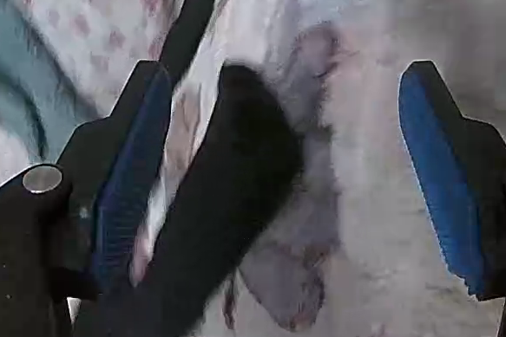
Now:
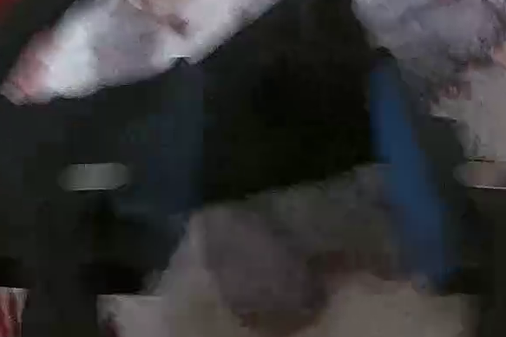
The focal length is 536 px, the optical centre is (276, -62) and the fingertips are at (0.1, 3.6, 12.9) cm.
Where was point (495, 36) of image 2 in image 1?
[330, 49]
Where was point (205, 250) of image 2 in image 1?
[253, 291]
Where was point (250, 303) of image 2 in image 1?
[287, 315]
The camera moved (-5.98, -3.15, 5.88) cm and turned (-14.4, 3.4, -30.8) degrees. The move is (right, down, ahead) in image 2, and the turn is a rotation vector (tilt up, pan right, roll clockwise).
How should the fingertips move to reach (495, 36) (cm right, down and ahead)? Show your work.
Match in image 1: (330, 49)
Lens distortion: significant, but it mostly cancels in the depth
With the camera's turn undone = (330, 49) rotated by (14.4, -3.4, 30.8) degrees = (271, -78)
Disparity in x = 271 − 495 = -224 px
Pixels from centre = 271 − 276 = -5 px
Depth = (focal length × move right − pixels from centre × move ahead) ÷ disparity = (536 × (-5.98) − (-5) × 5.88) ÷ (-224) = (-3205.28 − (-29.4)) ÷ (-224) = -3175.88 ÷ (-224) = 14.2 cm
Right of the camera ≈ 6.2 cm
Down from the camera ≈ 2.8 cm
From the fingertips = (right, down, depth) − fingertips = (6.2, 2.8, 14.2) − (0.1, 3.6, 12.9) = (6.1, -0.8, 1.3) cm
Is that point where the fingertips would close? no
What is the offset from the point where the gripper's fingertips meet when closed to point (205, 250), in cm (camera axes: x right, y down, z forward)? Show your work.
Match in image 1: (253, 291)
Lens distortion: too large to triangulate
Estimated depth ≈ 15.4 cm
Right of the camera ≈ -2.4 cm
Down from the camera ≈ 10.3 cm
From the fingertips = (right, down, depth) − fingertips = (-2.4, 10.3, 15.4) − (0.1, 3.6, 12.9) = (-2.5, 6.7, 2.5) cm
Is that point where the fingertips would close? no
